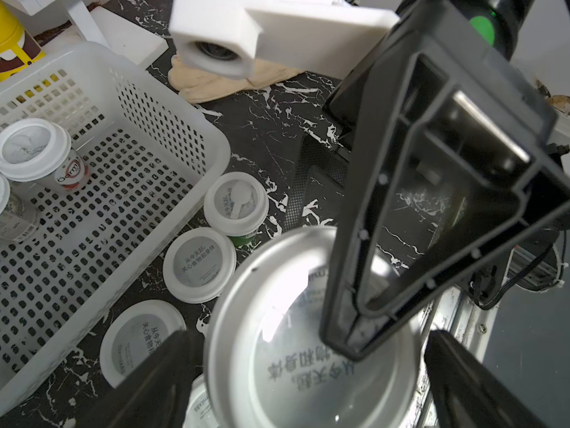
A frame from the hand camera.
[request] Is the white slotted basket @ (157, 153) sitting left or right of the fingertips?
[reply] left
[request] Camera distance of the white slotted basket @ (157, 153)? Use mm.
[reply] 414 mm
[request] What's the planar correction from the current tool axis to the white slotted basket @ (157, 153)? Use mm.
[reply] 223 mm to the left; 65 mm down
